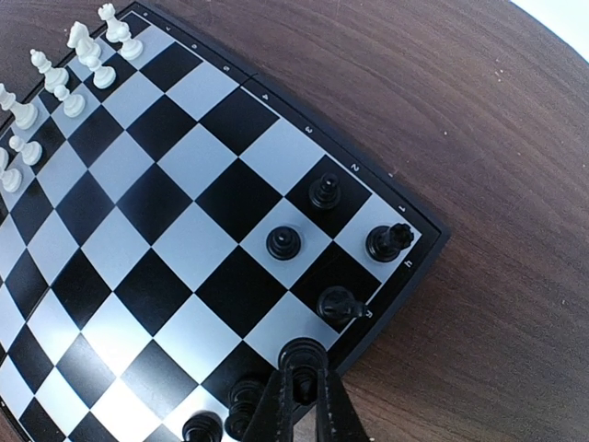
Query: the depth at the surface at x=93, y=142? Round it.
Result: About 15 cm from the camera.
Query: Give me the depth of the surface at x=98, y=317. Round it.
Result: It's roughly 13 cm from the lens.
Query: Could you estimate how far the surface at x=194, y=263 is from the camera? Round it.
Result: Around 14 cm.
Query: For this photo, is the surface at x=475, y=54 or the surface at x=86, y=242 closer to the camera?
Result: I'd say the surface at x=86, y=242.
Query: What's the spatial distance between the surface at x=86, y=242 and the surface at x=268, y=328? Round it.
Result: Looks like 11 cm.
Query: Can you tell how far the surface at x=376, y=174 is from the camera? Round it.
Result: Looks like 16 cm.
